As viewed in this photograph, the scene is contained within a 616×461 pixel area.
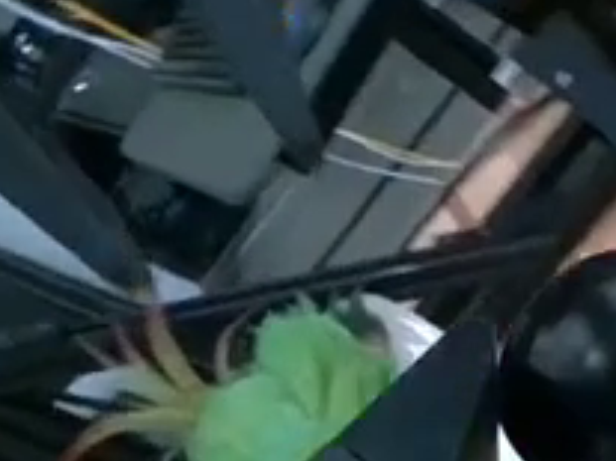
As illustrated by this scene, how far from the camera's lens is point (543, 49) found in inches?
23.10

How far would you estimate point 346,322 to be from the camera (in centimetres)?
38.1

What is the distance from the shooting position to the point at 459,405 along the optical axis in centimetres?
8.1

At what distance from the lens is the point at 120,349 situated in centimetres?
43.9

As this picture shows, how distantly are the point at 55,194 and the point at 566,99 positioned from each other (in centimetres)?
43.6

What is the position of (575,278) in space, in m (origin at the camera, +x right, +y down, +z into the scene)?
(0.028, 0.005, 0.099)

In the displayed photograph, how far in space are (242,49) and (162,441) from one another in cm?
27.3

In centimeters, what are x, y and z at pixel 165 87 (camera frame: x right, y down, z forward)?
(-17.3, -18.3, 129.3)

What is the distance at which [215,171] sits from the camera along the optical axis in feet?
3.218

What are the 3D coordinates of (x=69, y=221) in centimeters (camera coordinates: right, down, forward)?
(-3.7, -0.2, 16.7)

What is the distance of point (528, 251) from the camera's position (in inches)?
20.46

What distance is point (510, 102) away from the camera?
64.3cm

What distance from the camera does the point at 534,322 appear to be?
0.099m

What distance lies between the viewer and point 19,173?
0.166 metres

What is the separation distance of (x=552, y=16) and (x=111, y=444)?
0.289m
